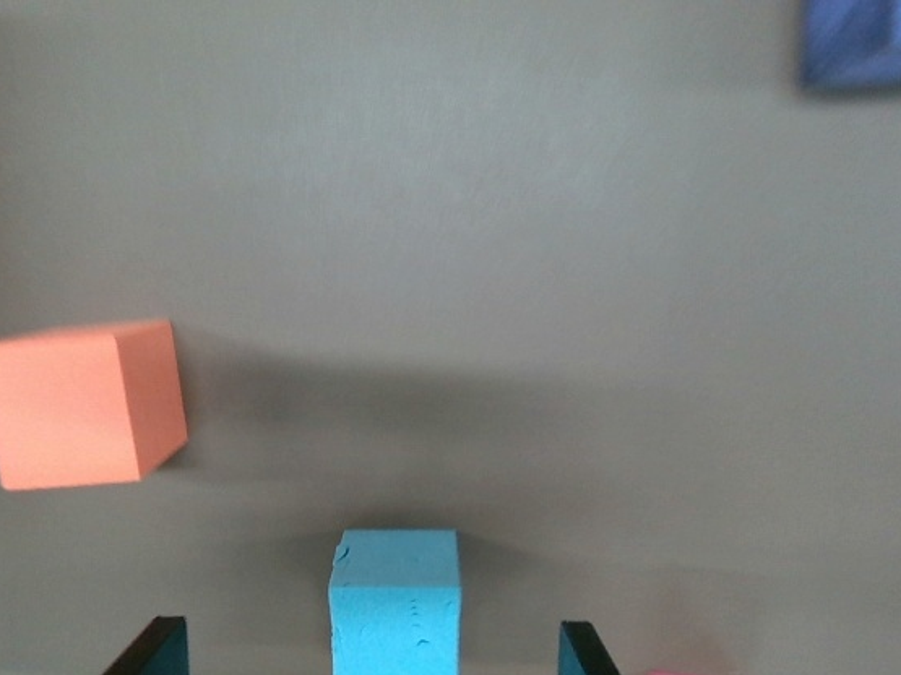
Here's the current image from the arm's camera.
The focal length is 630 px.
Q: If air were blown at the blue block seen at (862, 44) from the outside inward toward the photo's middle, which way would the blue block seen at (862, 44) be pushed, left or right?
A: left
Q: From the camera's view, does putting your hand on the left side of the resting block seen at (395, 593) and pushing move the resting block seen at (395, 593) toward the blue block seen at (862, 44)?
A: yes
